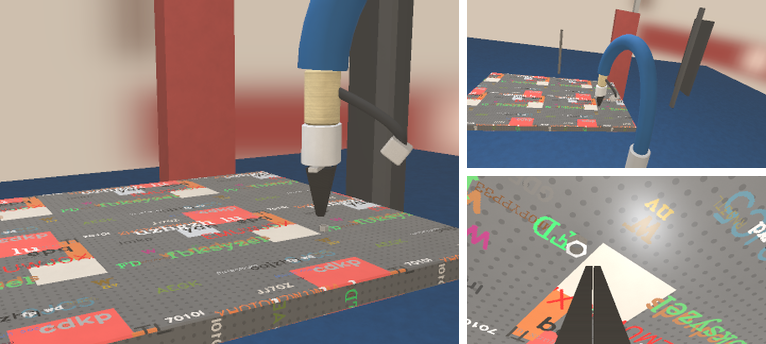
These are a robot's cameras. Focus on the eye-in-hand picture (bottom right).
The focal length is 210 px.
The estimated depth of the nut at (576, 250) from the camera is one hundred forty millimetres.
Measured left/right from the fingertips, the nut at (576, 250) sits eleven millimetres to the left.
